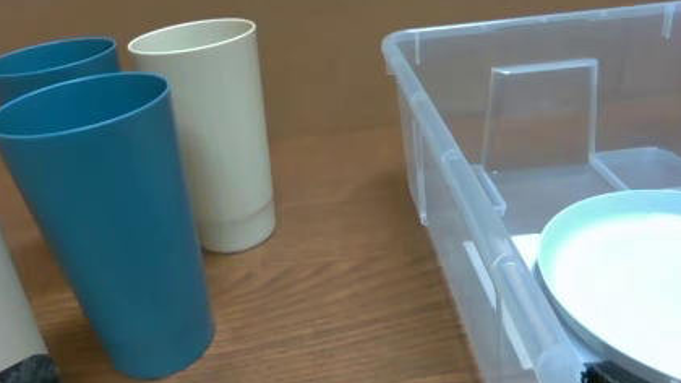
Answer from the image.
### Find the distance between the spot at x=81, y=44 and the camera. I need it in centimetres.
38.7 cm

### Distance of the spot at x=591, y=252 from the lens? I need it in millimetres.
319 mm

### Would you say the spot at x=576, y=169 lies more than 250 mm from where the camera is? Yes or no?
yes

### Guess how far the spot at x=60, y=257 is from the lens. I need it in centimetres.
26.9 cm

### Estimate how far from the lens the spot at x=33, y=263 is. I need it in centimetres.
43.6 cm

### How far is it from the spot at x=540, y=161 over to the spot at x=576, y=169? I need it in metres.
0.033 m

